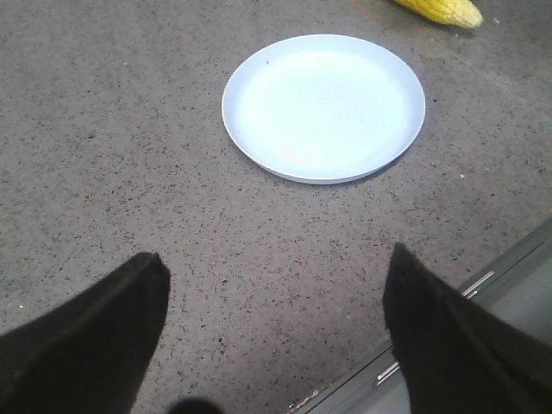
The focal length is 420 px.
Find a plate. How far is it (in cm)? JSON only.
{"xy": [323, 109], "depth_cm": 40.0}
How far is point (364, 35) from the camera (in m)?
0.46
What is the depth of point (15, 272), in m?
0.33
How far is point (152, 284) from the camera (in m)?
0.10
